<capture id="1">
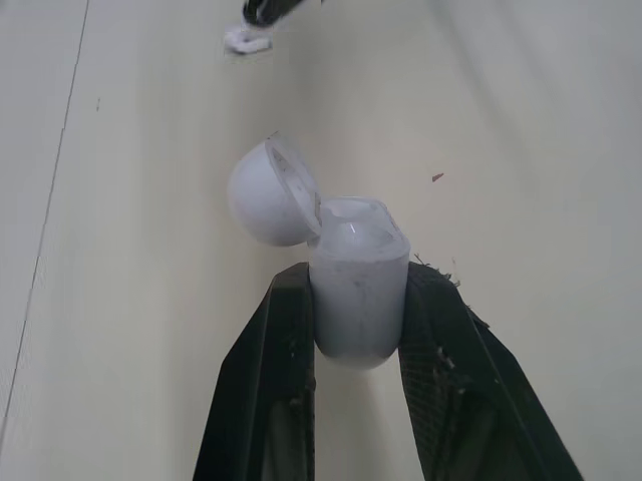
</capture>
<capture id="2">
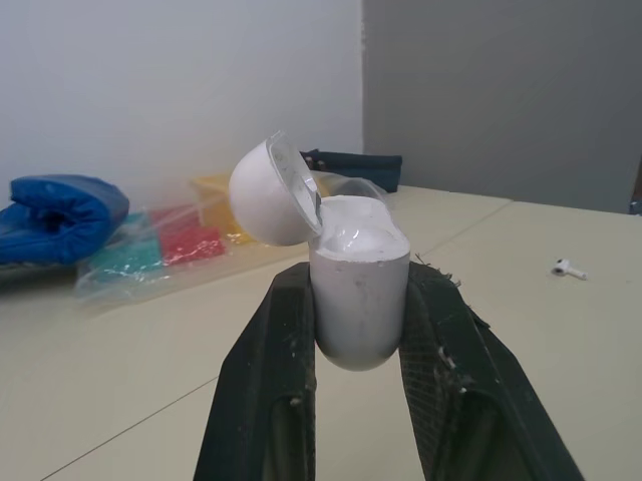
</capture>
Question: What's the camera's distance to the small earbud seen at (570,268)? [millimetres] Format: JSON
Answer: {"value_mm": 390}

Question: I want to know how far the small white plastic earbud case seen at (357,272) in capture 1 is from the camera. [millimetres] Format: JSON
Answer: {"value_mm": 74}

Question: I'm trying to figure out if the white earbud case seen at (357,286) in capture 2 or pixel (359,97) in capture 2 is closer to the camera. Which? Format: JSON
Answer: {"value": "white earbud case seen at (357,286) in capture 2"}

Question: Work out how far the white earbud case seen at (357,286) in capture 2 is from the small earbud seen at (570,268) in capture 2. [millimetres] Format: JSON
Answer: {"value_mm": 402}

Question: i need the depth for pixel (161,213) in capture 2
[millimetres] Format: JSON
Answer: {"value_mm": 553}

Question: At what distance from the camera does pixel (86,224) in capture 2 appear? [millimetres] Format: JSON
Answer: {"value_mm": 419}

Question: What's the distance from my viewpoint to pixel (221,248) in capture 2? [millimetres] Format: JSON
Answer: {"value_mm": 481}

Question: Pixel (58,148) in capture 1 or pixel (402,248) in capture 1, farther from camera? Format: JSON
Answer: {"value": "pixel (58,148) in capture 1"}

